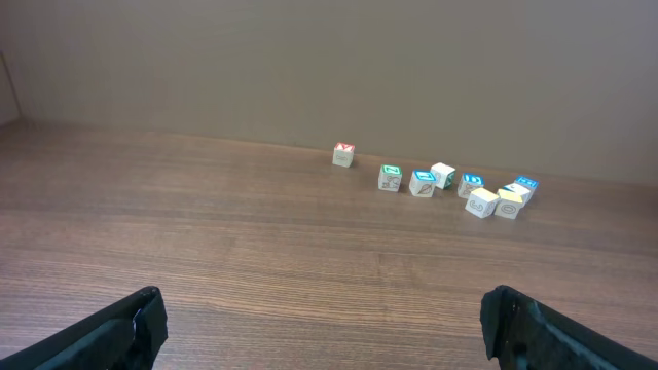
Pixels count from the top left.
What's the camera's distance to the spot at (464, 101), in m? Leave out the unit.
0.585
What's the camera's distance to the spot at (418, 290), in m? Leave out the unit.
0.343
What's the camera's distance to the spot at (503, 81), in m? Leave out the unit.
0.567
What's the camera's distance to the spot at (610, 127), in m? Leave out the unit.
0.605
What's the camera's distance to the spot at (208, 51), in m? Leave out the unit.
0.550
What's the camera's distance to the spot at (448, 90), in m? Leave out the unit.
0.576
the camera and the spot at (563, 188) more than 0.45 m apart? Answer yes or no.
Yes
How much distance lies between the spot at (208, 51) and the spot at (418, 290), point to point, in m? Leave out the unit.
0.488
